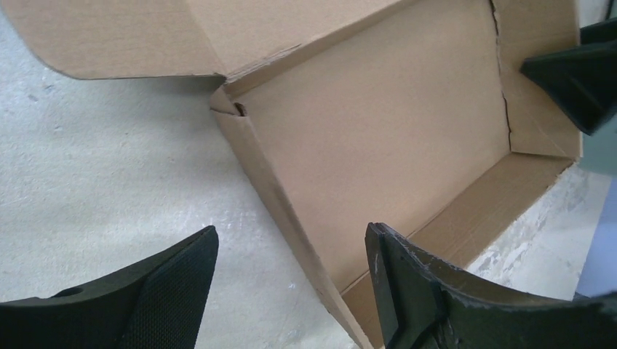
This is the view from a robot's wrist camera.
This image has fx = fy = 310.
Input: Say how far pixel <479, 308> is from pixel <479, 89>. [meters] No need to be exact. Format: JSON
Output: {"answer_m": 0.27}
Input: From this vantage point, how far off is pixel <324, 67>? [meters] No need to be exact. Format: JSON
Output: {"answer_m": 0.21}
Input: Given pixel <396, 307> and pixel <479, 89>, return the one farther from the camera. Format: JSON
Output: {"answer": "pixel <479, 89>"}
